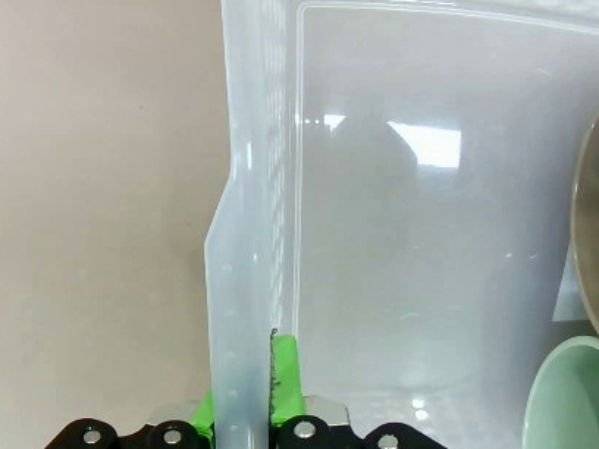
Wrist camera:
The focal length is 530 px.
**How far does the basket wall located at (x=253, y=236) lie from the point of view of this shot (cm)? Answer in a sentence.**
Measured from the camera, the basket wall located at (x=253, y=236) is 11.5 cm away.

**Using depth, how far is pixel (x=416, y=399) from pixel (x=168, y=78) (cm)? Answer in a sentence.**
The actual distance between pixel (x=416, y=399) and pixel (x=168, y=78) is close to 18.1 cm.

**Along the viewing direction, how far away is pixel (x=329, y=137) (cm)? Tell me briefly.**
From the lens, pixel (x=329, y=137) is about 20.2 cm away.

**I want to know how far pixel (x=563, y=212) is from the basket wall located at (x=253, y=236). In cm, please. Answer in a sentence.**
A straight line from pixel (x=563, y=212) to the basket wall located at (x=253, y=236) would be 15.1 cm long.

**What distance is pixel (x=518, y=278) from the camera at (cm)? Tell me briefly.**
Pixel (x=518, y=278) appears at a camera distance of 21.5 cm.

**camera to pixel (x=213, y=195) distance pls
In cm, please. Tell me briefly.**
Pixel (x=213, y=195) sits 21.9 cm from the camera.

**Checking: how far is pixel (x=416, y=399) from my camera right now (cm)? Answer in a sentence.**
Relative to the camera, pixel (x=416, y=399) sits at a depth of 23.7 cm.

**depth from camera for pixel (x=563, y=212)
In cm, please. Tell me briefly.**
From the lens, pixel (x=563, y=212) is about 20.5 cm away.

